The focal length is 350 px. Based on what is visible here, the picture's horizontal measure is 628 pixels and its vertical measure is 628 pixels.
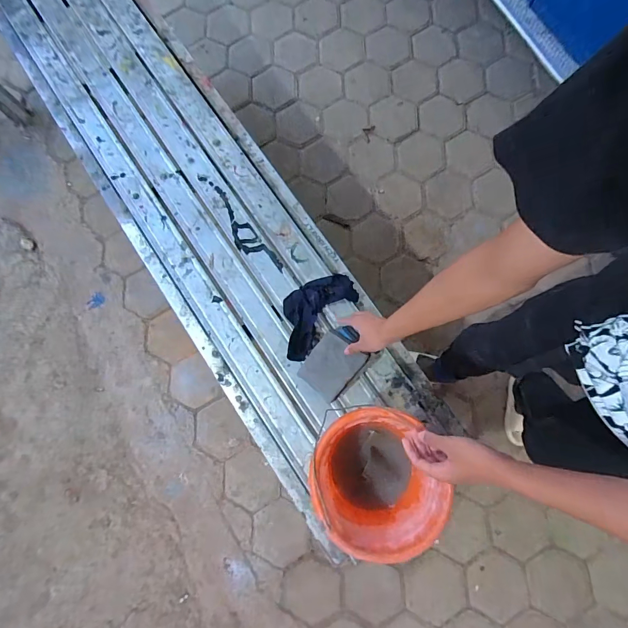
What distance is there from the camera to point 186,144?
0.910 meters

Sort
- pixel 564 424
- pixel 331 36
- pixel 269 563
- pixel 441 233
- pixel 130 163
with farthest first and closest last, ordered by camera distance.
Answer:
pixel 331 36
pixel 441 233
pixel 269 563
pixel 130 163
pixel 564 424

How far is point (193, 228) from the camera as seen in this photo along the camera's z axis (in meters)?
0.870

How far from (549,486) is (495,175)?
132.6 centimetres

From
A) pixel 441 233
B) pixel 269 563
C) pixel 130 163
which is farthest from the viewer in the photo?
pixel 441 233

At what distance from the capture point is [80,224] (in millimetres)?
1418

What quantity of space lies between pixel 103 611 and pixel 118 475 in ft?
1.378

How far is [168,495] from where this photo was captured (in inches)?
49.19

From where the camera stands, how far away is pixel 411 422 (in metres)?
0.622

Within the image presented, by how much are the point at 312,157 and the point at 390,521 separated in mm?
1295

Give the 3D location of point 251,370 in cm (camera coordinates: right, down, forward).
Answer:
(-14.2, 12.7, 80.4)

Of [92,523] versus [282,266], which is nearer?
[282,266]

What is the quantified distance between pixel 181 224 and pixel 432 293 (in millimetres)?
645

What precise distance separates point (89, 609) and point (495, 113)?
235.5cm

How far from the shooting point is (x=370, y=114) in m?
1.476

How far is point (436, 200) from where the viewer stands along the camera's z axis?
1.416 m

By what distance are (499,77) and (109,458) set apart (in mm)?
2140

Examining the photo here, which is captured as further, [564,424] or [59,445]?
[59,445]

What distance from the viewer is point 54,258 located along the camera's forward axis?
53.54 inches

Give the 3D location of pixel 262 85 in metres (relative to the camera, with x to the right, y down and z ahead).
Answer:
(-0.219, -0.964, 1.500)

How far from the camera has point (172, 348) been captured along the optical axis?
133.9 cm

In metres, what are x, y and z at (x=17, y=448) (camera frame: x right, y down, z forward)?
(-1.064, 0.482, 1.275)
